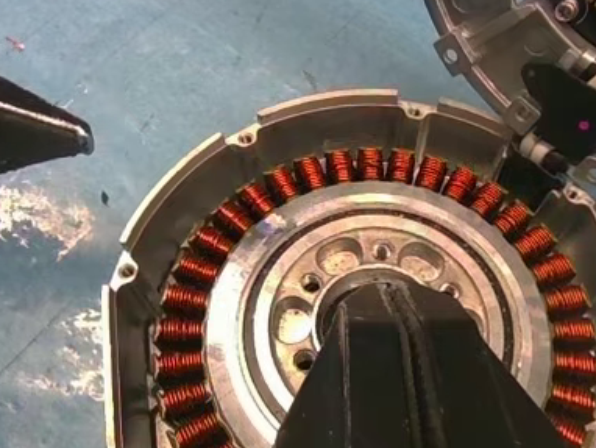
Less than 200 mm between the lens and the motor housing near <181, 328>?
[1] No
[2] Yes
2
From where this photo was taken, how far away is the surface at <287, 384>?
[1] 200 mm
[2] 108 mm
2
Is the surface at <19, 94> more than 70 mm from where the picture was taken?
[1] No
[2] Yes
2
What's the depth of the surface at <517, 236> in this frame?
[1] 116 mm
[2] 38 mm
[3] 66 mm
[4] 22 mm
1
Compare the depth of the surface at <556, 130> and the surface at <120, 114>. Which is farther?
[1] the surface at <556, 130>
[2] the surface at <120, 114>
2
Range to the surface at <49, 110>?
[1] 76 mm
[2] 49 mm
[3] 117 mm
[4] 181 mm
3
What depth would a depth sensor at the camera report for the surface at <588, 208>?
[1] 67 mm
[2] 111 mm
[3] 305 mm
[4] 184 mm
2
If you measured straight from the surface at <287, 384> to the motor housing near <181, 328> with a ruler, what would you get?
22 mm
